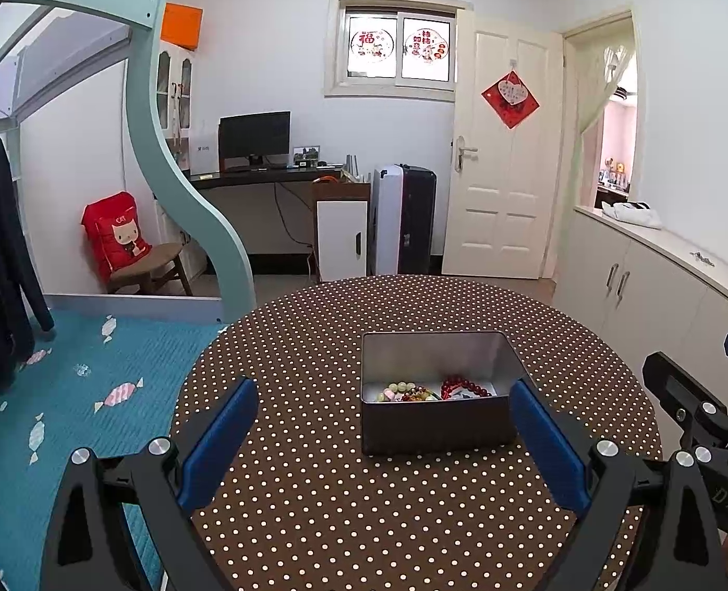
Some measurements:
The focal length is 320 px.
Between the point at 599,392 and the round polka-dot table at 331,503, which is further from where the shot was taken?

point at 599,392

Which has the lower depth value, the point at 463,550 or the grey metal tin at 435,425?

point at 463,550

Let me know the depth of the point at 390,392. Measure in mm.

308

For my depth test, please say which of the point at 341,145 and the point at 341,462 is the farther object.

point at 341,145

Can you measure the round polka-dot table at 331,503 to the grey metal tin at 435,425? Measure in mm.

104

In this picture, how far from the camera is the point at 216,91? Measure in mm.

1776

What distance is there between the point at 341,462 and the point at 341,145? Measure in mm.

2124

Estimate depth: the point at 282,117. Measure in mm.

1852

